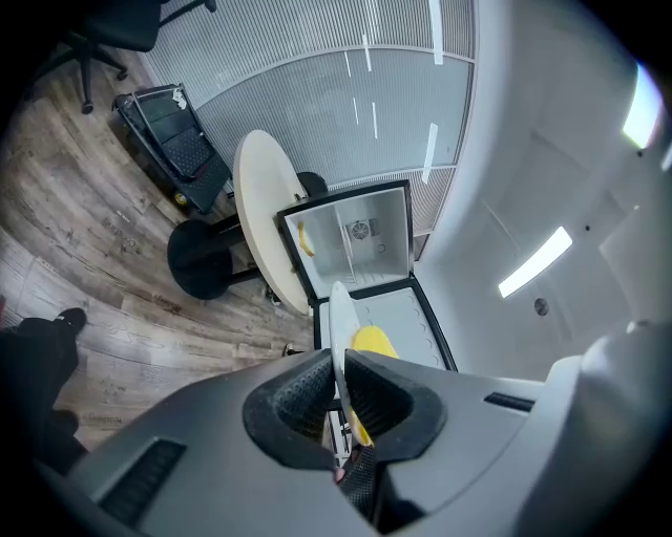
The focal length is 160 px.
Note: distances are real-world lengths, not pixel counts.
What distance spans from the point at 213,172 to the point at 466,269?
4.310 metres

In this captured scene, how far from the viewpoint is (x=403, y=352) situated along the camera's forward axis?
0.456 meters

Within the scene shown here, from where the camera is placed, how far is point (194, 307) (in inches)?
28.70

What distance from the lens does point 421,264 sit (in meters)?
3.280

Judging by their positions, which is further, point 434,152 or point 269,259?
point 434,152

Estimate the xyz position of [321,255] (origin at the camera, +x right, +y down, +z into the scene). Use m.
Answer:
(-0.079, -0.076, 0.802)

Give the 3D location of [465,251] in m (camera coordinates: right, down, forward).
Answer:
(2.812, -0.420, 2.909)

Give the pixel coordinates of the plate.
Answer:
[339, 341]

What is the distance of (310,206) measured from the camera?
0.490 meters

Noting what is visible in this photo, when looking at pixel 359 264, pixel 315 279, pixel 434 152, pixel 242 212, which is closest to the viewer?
pixel 242 212

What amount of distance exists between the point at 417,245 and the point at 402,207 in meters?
2.555

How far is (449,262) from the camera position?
3.166m

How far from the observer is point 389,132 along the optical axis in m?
1.079

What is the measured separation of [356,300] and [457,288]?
10.628 ft

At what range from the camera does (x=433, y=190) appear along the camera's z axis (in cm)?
167.5

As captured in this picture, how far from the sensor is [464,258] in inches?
118.06

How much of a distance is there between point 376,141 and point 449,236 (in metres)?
2.237

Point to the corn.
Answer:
(369, 343)

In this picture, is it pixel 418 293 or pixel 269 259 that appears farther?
pixel 418 293
